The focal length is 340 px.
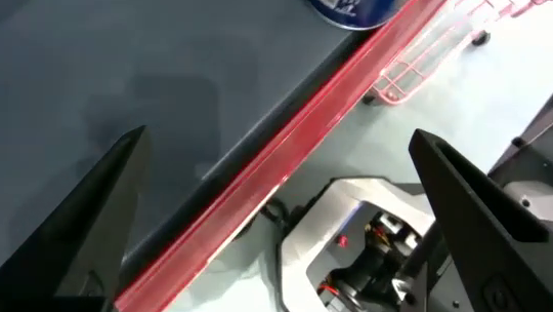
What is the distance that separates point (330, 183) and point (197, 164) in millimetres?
819

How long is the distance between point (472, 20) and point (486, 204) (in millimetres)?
1475

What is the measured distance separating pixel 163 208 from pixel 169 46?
3.46 inches

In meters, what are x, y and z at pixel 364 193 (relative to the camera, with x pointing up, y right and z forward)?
(-0.106, 0.243, 0.952)

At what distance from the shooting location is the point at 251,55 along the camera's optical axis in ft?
0.60

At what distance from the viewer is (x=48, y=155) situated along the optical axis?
0.521 feet

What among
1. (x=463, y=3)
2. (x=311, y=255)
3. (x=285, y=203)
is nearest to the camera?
(x=311, y=255)

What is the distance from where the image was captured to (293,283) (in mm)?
888

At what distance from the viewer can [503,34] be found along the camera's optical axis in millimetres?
1401

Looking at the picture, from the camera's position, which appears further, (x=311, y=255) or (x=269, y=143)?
(x=311, y=255)

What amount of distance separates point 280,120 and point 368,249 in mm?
874

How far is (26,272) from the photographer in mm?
64

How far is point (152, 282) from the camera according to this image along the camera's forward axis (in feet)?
0.52

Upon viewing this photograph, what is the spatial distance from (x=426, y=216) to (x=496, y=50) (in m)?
0.84

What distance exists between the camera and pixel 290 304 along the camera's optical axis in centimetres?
88.1

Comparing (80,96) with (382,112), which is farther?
(382,112)

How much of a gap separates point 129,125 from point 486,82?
1513 millimetres

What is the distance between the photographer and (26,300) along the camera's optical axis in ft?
0.19

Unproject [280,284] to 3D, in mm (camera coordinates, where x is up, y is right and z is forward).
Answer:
(-347, 8, 902)

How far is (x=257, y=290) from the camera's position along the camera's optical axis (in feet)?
3.44

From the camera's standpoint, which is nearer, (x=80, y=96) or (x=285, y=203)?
(x=80, y=96)

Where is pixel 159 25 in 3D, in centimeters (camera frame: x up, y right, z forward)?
(7.3, -6.5, 18.2)

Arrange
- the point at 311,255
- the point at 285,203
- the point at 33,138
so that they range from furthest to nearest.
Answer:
the point at 285,203, the point at 311,255, the point at 33,138
